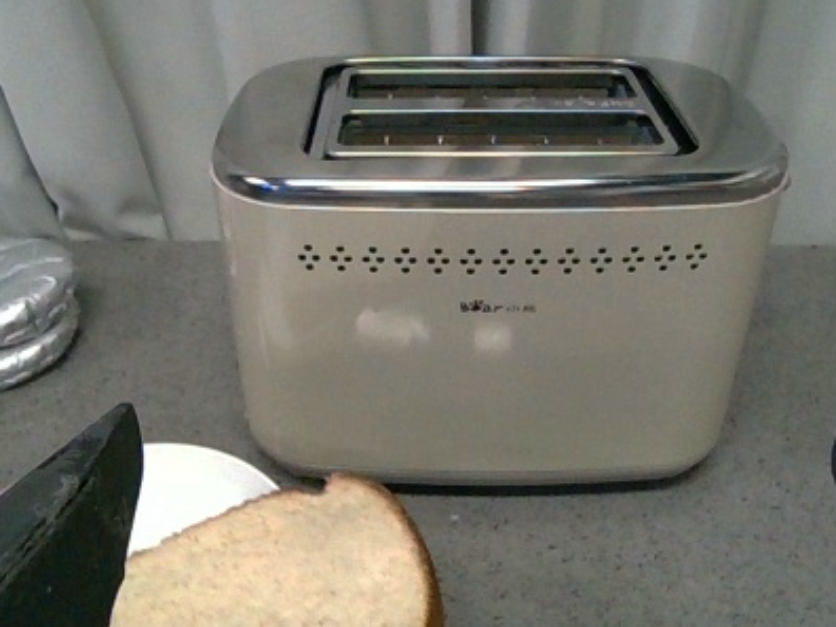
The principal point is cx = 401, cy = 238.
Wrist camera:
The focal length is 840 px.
What are the coordinates, in cm, of the toaster in a camera-centered frame with axes x forward, y right, z down?
[35.8, 4.0, 2.3]
Provide the 3D position vector of the bread in the camera's frame, axes x forward, y right, z down, in cm.
[28.7, -4.4, 12.7]
